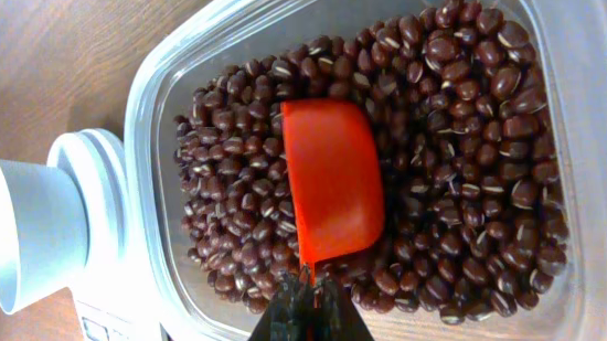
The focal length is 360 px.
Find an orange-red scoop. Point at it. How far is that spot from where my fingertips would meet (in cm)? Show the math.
Where the fingertips would meet: pixel (317, 293), depth ≈ 9.5 cm
Orange-red scoop: pixel (329, 144), depth ≈ 10.2 cm
Forward = object depth - fingertip depth = 10.2 - 9.5 = 0.7 cm
Right of the fingertips ≈ 0.3 cm
Down from the fingertips ≈ -4.0 cm
Distance = √(forward² + right² + down²) = √(0.7² + 0.3² + (-4.0)²) = 4.1 cm
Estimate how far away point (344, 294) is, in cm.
8.1
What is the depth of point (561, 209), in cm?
8.6
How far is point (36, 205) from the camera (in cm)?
25.0
